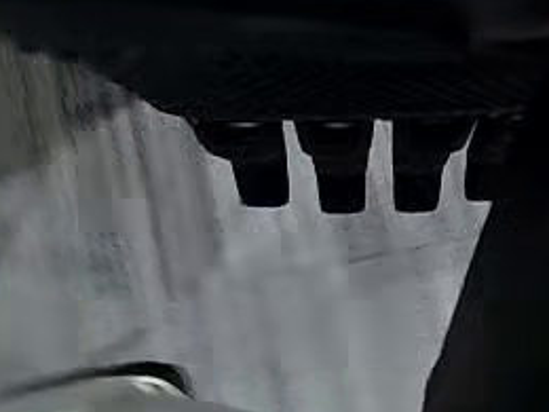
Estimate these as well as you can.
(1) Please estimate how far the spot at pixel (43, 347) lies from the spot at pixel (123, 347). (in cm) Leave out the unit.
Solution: 7.7
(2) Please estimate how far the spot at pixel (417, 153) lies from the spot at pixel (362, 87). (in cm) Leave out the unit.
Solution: 4.4
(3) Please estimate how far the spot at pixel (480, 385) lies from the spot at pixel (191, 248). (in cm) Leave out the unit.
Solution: 66.1
